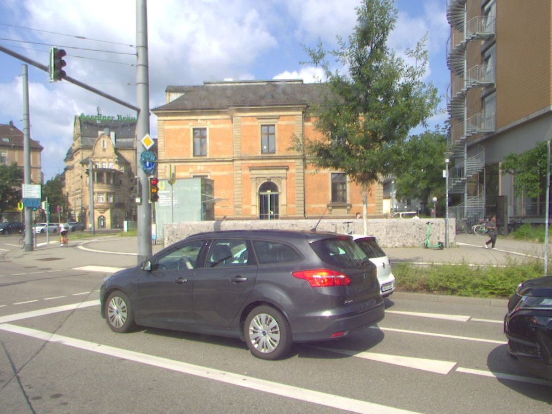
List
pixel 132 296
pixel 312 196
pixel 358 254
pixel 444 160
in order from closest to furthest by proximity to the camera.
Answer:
pixel 358 254
pixel 132 296
pixel 444 160
pixel 312 196

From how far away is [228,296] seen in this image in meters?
5.45

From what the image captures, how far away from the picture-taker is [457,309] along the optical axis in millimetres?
8366

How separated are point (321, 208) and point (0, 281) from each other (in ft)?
95.9

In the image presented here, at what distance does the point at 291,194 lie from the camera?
3906 cm

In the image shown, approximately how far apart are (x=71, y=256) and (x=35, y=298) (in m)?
12.9

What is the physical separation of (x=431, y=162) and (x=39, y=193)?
2416cm

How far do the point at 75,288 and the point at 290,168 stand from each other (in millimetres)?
28828

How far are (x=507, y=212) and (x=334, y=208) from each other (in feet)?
49.2

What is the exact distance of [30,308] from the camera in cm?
860

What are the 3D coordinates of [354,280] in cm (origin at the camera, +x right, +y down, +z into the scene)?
(92, 83, 520)

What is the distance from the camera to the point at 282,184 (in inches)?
1537

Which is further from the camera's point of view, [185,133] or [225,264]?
[185,133]

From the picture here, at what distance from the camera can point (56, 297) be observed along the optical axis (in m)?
9.99

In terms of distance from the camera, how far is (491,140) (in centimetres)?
3625

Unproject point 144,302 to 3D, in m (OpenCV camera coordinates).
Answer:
(-1.83, 1.28, 6.21)

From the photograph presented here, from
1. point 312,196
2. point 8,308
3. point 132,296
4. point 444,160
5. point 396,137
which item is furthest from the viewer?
point 312,196

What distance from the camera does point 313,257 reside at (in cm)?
512

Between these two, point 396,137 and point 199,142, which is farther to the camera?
point 199,142

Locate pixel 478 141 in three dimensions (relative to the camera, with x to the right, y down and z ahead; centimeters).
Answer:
(1720, -529, 3796)

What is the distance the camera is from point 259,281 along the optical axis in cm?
521

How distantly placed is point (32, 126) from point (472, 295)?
92.5ft

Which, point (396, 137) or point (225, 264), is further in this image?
point (396, 137)
